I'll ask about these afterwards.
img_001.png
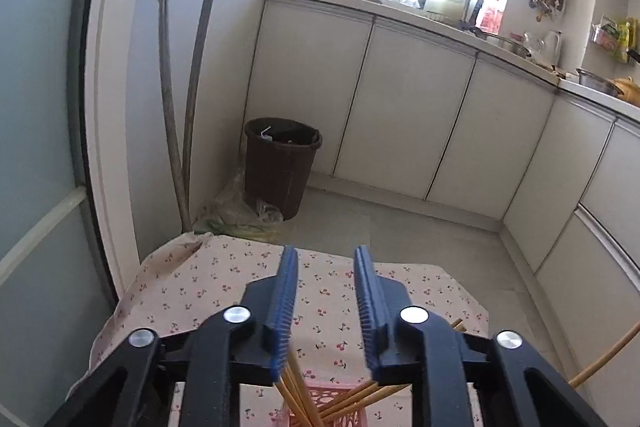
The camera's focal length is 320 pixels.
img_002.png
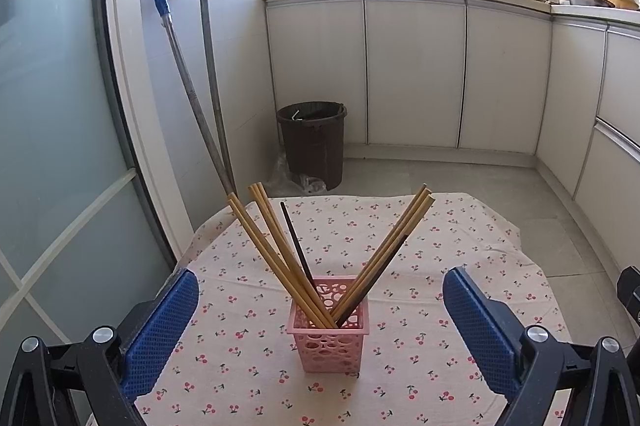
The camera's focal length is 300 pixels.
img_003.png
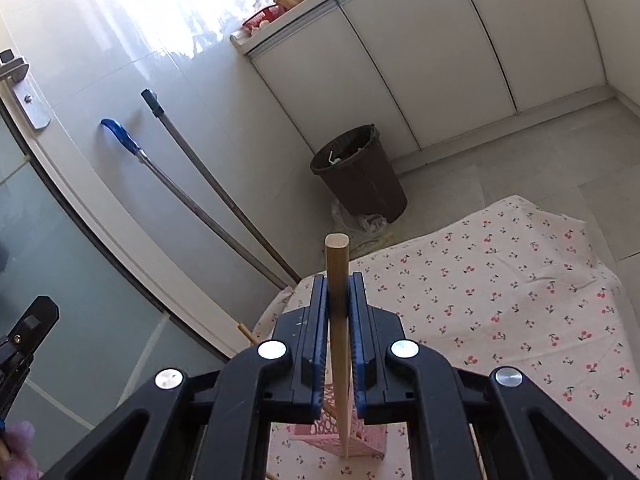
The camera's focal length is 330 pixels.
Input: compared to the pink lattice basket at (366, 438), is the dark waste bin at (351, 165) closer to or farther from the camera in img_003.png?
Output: Farther
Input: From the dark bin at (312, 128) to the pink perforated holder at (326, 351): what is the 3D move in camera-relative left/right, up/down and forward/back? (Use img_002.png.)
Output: Right 37 millimeters, down 370 millimeters and back 725 millimeters
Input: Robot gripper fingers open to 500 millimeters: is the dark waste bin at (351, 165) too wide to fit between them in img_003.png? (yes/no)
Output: No
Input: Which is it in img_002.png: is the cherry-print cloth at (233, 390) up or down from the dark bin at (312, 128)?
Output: Down
